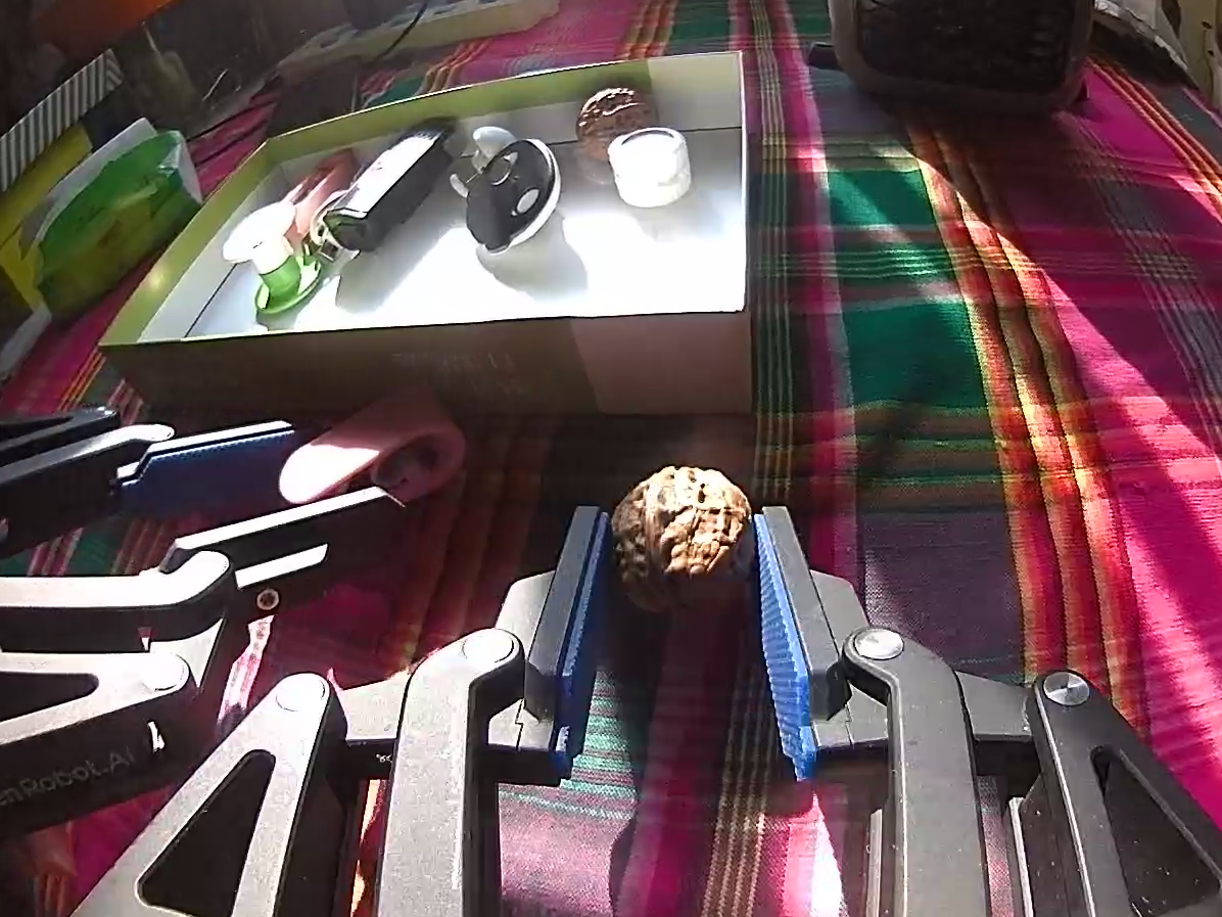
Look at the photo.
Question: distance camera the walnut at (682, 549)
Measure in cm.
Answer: 10.6 cm

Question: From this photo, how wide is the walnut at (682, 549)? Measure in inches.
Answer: 1.1 in

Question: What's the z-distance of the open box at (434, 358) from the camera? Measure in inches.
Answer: 5.7 in

